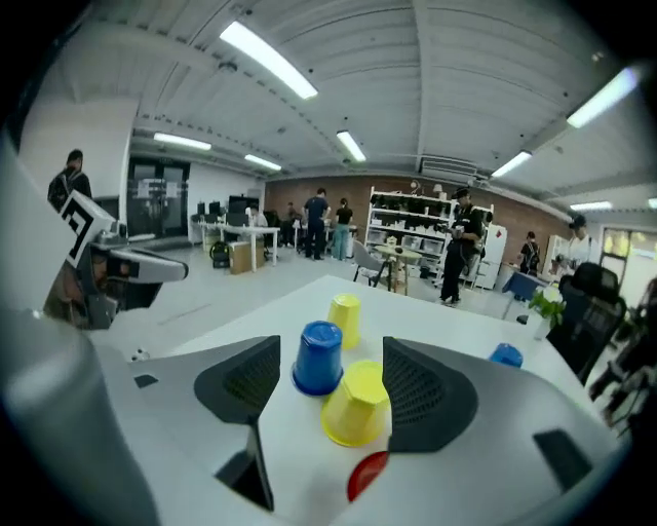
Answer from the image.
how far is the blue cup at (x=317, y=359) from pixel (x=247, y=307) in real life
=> 5.6 ft.
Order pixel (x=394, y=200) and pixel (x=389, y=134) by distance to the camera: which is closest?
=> Pixel (x=389, y=134).
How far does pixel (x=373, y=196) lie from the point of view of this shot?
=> 12.0 ft.
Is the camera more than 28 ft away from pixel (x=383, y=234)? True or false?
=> False.
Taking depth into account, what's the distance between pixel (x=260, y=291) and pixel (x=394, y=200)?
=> 11.7 ft.
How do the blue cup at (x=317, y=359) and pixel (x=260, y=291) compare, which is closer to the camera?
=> The blue cup at (x=317, y=359).
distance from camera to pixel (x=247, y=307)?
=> 5.2 ft.
